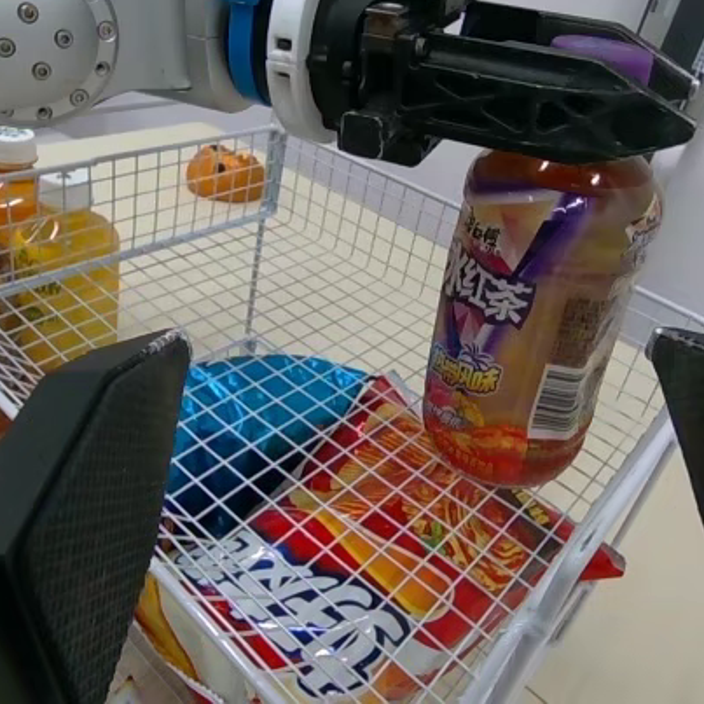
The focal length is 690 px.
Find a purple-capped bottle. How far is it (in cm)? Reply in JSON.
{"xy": [552, 236], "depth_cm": 20.9}
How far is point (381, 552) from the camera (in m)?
0.31
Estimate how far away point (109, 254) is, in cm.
40.0
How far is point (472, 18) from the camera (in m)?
0.22
